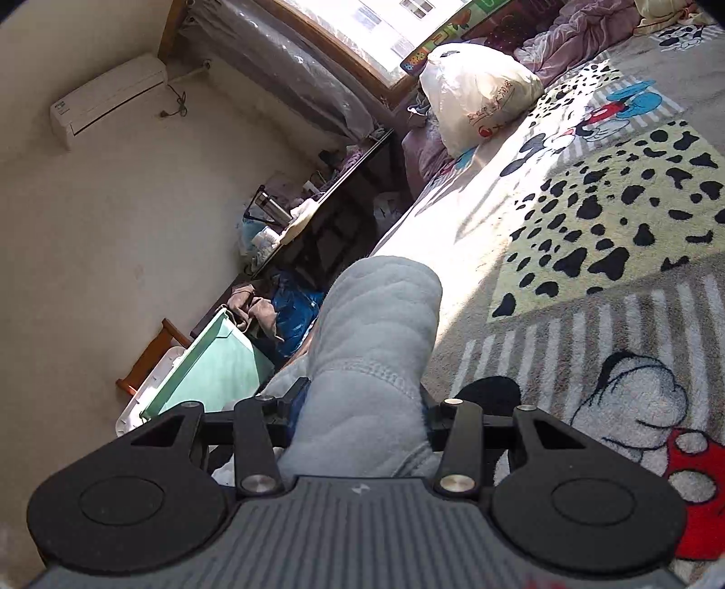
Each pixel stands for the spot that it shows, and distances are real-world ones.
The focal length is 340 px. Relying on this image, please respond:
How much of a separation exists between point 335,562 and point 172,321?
1626 mm

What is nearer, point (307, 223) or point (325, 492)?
point (325, 492)

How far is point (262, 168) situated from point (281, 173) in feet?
0.416

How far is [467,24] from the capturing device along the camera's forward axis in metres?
1.003

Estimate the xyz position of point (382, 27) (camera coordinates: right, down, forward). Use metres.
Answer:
(0.117, -1.376, 1.248)

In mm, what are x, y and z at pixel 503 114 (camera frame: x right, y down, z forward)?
(385, -510, 736)

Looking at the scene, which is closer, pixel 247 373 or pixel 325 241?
pixel 247 373

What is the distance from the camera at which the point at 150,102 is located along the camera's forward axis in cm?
152.5

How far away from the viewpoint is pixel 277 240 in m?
1.347

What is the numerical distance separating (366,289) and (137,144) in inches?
79.60

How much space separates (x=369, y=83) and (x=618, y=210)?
1.640 metres

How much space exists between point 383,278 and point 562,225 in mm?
270

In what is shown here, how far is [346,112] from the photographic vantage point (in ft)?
5.020

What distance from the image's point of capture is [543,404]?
204 mm

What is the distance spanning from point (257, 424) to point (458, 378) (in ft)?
0.828

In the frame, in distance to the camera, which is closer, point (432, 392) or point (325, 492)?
point (325, 492)

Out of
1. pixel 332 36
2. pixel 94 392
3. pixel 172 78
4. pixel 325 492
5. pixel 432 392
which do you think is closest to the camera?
pixel 325 492

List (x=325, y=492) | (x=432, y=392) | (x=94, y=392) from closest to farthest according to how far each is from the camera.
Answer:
1. (x=325, y=492)
2. (x=432, y=392)
3. (x=94, y=392)

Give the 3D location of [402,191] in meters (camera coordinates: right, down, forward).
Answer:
(0.235, -0.617, 1.749)

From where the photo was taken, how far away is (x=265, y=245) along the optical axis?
4.576 feet

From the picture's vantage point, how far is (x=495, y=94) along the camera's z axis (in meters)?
0.720

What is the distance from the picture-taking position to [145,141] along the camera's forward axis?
4.870 ft

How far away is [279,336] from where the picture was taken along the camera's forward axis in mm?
1160
